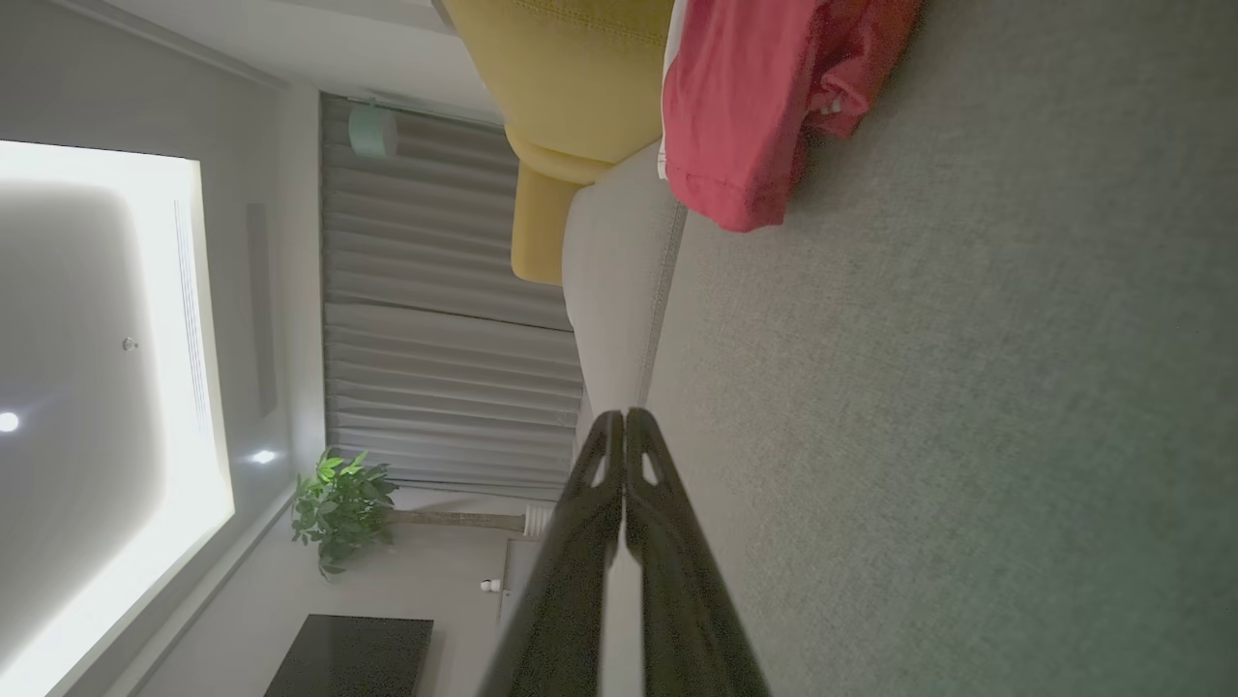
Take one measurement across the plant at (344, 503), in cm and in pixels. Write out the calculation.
Actual size ≈ 77.3 cm
Endpoints: (338, 573), (348, 463)
Apparent size = √((348 - 338)² + (573 - 463)²) = 110 px
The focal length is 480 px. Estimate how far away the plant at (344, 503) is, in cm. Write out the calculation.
Depth = focal length × actual size / apparent size = 480 × 77.3 / 110 = 337.3 cm
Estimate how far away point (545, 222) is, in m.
2.909
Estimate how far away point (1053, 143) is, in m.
0.116
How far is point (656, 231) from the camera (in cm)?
65.3
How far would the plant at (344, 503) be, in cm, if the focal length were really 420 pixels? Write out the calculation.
Depth = focal length × actual size / apparent size = 420 × 77.3 / 110 = 295.1 cm
